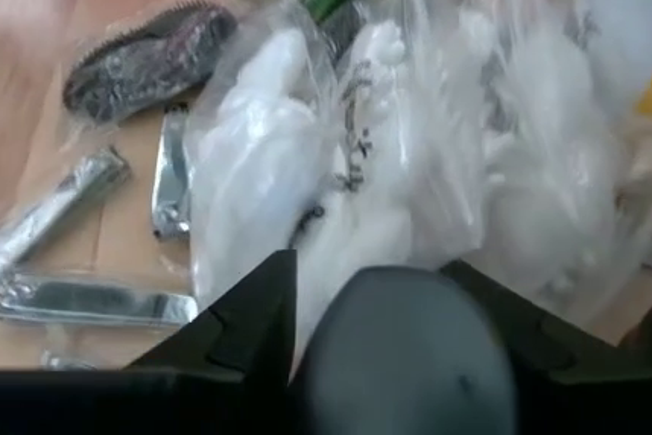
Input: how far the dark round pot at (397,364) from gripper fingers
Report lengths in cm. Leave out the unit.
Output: 4.7
